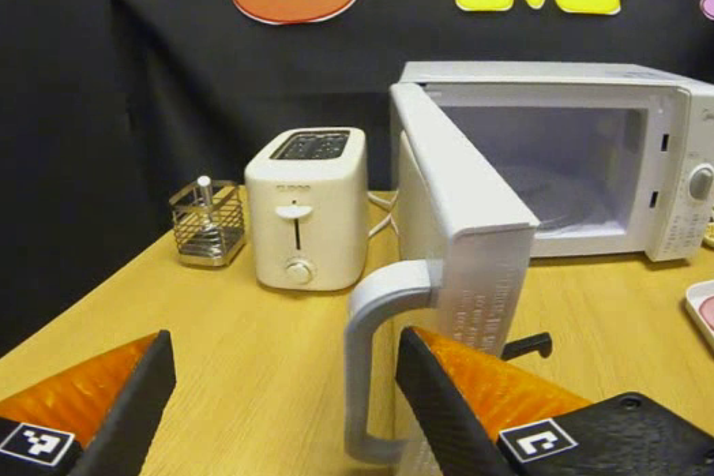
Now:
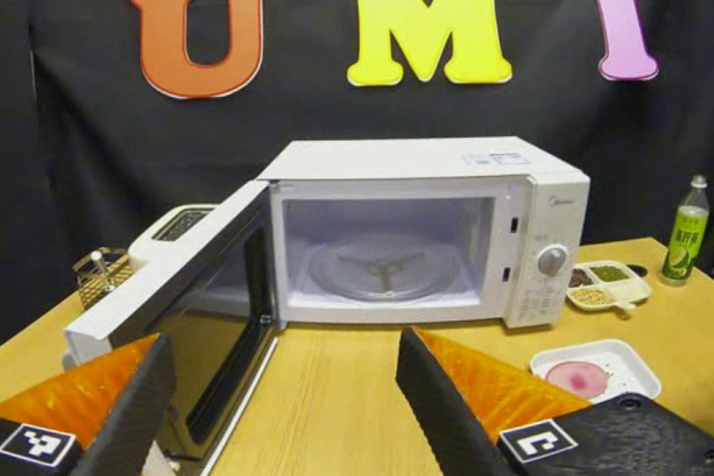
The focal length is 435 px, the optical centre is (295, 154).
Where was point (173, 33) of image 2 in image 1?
out of view
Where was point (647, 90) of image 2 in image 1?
out of view
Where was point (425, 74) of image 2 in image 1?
[536, 1]
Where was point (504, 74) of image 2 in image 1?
[613, 6]
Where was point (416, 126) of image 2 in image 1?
[532, 52]
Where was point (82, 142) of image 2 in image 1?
[165, 78]
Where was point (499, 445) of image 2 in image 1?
on the gripper
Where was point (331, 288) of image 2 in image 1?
hidden
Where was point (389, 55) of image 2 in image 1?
out of view
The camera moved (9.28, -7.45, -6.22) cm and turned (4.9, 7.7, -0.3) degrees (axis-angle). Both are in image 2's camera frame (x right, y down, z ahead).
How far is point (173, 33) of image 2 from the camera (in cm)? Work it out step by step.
Match in image 1: out of view, so can't triangulate
Depth ≈ 83.5 cm
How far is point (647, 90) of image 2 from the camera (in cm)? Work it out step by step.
Match in image 1: out of view, so can't triangulate
Depth ≈ 71.7 cm
